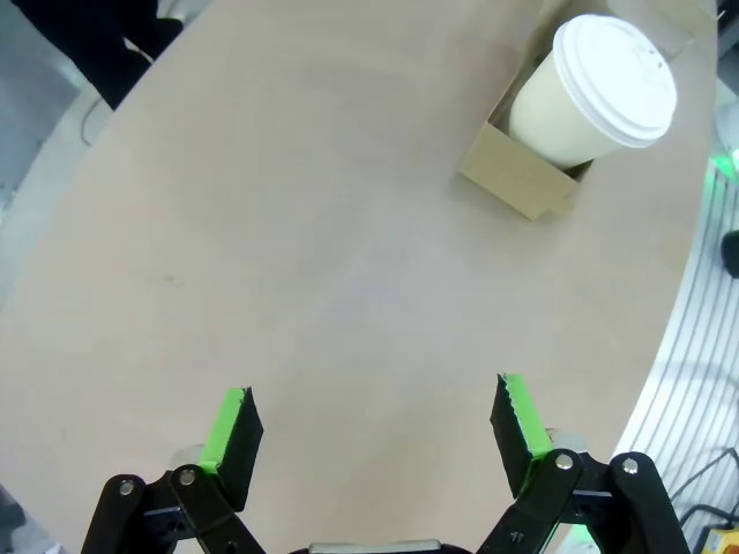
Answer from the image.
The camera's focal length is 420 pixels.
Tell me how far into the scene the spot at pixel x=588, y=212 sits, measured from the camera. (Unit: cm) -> 37 centimetres
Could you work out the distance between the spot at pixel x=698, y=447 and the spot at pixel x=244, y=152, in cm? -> 74 centimetres
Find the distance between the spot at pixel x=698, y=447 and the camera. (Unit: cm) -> 47 centimetres
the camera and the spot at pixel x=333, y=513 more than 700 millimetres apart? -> no
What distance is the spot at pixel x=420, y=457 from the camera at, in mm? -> 328 millimetres
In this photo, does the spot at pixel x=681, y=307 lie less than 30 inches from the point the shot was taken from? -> yes
